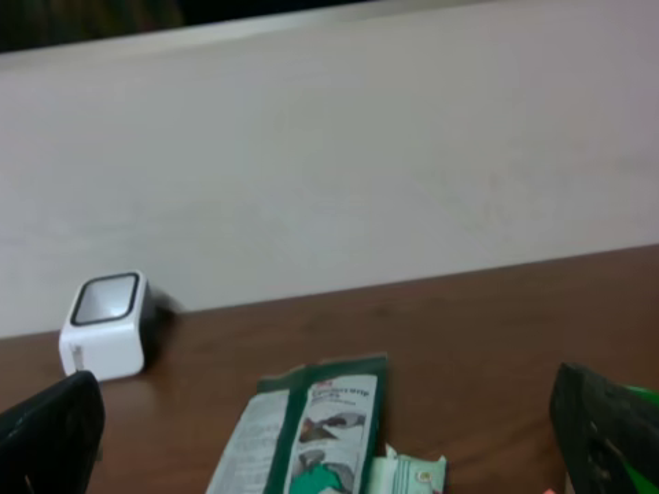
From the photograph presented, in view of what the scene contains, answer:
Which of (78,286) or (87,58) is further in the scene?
(78,286)

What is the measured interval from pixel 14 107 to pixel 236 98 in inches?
10.91

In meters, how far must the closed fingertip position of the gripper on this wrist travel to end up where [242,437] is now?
0.32

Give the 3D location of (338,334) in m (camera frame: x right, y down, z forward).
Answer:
(0.010, 0.106, 0.543)

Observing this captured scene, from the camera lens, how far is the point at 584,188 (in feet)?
2.09

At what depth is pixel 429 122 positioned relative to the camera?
0.59 metres

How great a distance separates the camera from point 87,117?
0.55 meters

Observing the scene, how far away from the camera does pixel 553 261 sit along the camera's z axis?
659mm

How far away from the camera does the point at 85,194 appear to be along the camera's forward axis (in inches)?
22.89

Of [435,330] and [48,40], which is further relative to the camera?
[48,40]

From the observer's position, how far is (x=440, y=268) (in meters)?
0.66

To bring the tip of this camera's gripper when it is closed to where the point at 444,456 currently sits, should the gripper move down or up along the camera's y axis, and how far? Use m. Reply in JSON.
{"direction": "down", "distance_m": 0.130}

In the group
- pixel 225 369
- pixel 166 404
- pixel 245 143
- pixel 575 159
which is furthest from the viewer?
pixel 575 159

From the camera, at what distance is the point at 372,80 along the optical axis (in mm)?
565

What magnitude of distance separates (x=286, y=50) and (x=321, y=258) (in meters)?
0.28

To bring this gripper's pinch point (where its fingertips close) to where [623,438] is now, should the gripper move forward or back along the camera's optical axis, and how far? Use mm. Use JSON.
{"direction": "back", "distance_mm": 19}

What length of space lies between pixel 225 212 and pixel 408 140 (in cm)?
26.4

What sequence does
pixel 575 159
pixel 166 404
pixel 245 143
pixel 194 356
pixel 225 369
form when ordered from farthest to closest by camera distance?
pixel 575 159 → pixel 245 143 → pixel 194 356 → pixel 225 369 → pixel 166 404

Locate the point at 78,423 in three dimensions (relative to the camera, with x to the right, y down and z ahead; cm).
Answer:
(-4.9, 3.5, 8.6)

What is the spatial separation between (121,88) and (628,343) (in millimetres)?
641

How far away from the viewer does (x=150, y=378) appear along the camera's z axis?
1.640ft

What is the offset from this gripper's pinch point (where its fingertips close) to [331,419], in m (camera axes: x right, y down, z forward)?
(0.004, 0.101, 0.255)

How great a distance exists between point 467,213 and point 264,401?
1.274 feet

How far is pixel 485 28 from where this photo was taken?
0.56 m

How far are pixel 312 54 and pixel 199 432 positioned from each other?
0.45m

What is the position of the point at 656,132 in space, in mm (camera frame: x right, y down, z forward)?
(451, -158, 619)
